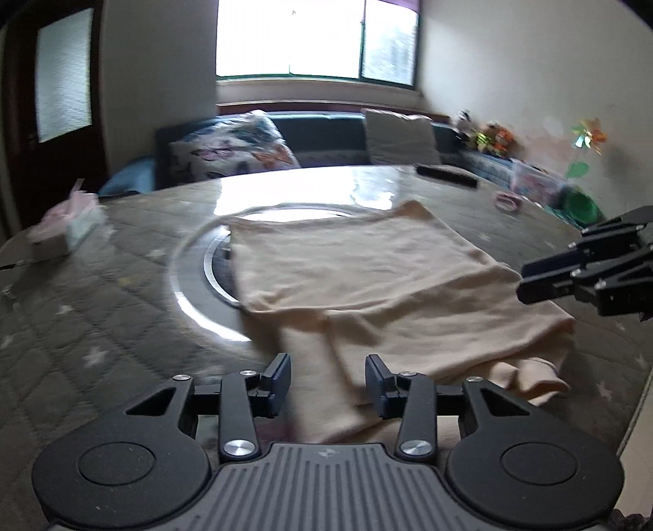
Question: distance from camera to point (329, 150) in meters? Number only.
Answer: 1.90

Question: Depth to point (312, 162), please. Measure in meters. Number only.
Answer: 1.88

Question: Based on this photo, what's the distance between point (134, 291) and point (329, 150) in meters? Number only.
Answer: 1.90

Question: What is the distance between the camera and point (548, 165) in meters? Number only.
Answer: 1.65

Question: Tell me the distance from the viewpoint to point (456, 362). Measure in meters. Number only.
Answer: 0.19

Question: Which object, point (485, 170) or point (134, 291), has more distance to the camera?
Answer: point (485, 170)

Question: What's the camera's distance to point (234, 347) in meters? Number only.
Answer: 0.21

